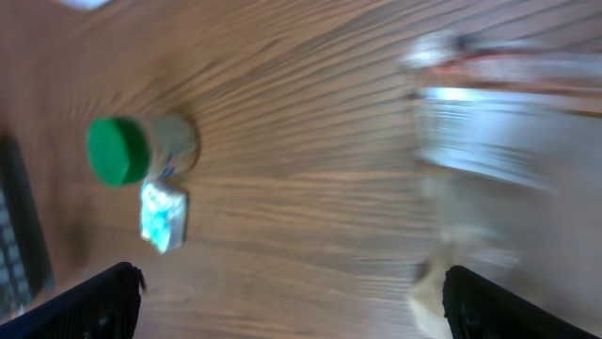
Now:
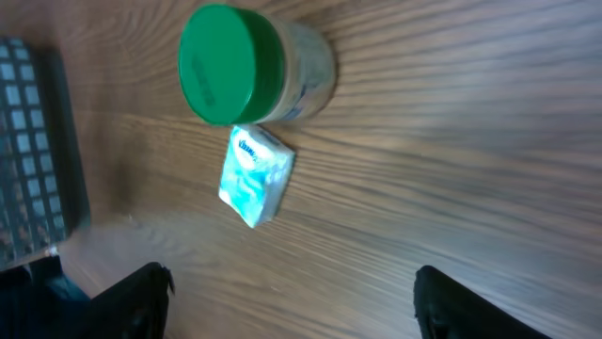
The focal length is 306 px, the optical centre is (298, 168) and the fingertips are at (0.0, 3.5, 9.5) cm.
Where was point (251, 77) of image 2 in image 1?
[125, 158]
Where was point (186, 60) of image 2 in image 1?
[93, 151]
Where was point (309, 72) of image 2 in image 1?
[171, 145]
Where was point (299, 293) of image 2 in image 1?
[210, 298]
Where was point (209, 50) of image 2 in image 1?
[102, 144]
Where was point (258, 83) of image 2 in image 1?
[131, 159]
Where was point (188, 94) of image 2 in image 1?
[97, 170]
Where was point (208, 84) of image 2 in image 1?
[107, 163]
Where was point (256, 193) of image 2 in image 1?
[162, 227]
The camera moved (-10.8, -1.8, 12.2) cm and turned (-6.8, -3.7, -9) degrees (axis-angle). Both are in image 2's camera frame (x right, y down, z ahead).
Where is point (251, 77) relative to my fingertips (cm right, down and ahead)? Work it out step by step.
Same point in image 1: (125, 158)
Lens distortion: small
With the camera's turn undone = (125, 158) rotated by (6.8, 3.7, 9) degrees = (154, 97)
Disparity in x = 154 - 251 = -97 px
Pixels from centre = 154 - 298 = -144 px
Depth = (focal length × move right - pixels from centre × move ahead) / disparity = (306 × (-10.8) - (-144) × 12.2) / (-97) = (-3304.8 - (-1756.8)) / (-97) = -1548 / (-97) = 16.0 cm
Right of the camera = (x - centre x) × depth / focal length = (251 - 298) × 16.0 / 306 = -2.5 cm
Down from the camera = (y - centre y) × depth / focal length = (77 - 168) × 16.0 / 306 = -4.8 cm
Offset = (right, down, depth) - fingertips = (-2.5, -4.8, 16.0) - (0.0, 3.5, 9.5) = (-2.5, -8.3, 6.5) cm
Would the fingertips close on that exact spot? no
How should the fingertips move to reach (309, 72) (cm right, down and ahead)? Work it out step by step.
Same point in image 1: (171, 145)
Lens distortion: small
With the camera's turn undone = (171, 145) rotated by (6.8, 3.7, 9) degrees = (199, 91)
Disparity in x = 199 - 309 = -110 px
Pixels from centre = 199 - 298 = -99 px
Depth = (focal length × move right - pixels from centre × move ahead) / disparity = (306 × (-10.8) - (-99) × 12.2) / (-110) = (-3304.8 - (-1207.8)) / (-110) = -2097 / (-110) = 19.1 cm
Right of the camera = (x - centre x) × depth / focal length = (309 - 298) × 19.1 / 306 = 0.7 cm
Down from the camera = (y - centre y) × depth / focal length = (72 - 168) × 19.1 / 306 = -6.0 cm
Offset = (right, down, depth) - fingertips = (0.7, -6.0, 19.1) - (0.0, 3.5, 9.5) = (0.7, -9.5, 9.6) cm
Would the fingertips close on that exact spot? no
